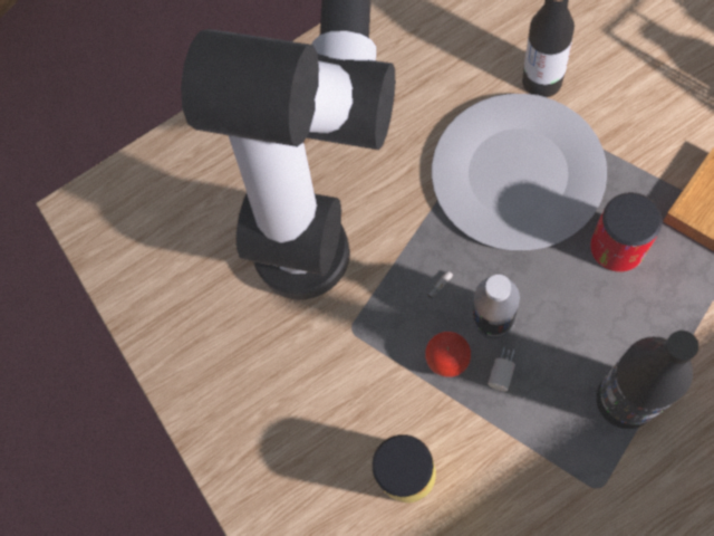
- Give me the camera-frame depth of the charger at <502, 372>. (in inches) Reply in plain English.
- 43.9 in, roughly.
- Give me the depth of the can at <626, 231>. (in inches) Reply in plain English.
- 42.3 in, roughly.
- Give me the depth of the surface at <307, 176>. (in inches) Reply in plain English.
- 40.0 in, roughly.
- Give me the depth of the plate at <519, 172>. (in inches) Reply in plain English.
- 48.5 in, roughly.
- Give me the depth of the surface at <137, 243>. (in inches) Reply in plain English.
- 49.9 in, roughly.
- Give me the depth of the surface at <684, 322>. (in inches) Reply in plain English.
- 44.8 in, roughly.
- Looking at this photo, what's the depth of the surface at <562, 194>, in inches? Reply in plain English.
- About 47.7 in from the camera.
